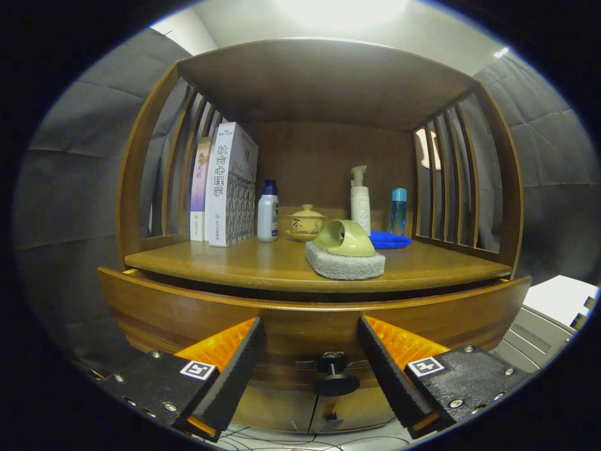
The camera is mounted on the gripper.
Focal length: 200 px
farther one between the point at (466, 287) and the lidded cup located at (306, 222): the lidded cup located at (306, 222)
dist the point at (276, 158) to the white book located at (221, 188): 25.5 centimeters
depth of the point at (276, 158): 52.1 centimeters
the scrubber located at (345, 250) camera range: 19.9 centimeters
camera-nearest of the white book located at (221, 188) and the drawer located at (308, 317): the drawer
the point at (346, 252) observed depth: 19.7 centimeters
